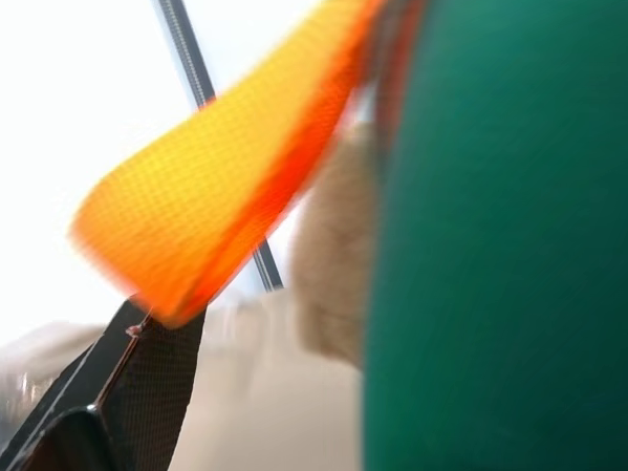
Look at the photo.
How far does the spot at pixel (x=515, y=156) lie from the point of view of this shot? Approximately 6.1cm
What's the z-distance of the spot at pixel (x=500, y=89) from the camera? Approximately 6.2cm
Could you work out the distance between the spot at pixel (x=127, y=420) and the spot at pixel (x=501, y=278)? Approximately 6.0cm
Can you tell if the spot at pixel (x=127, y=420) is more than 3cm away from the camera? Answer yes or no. Yes
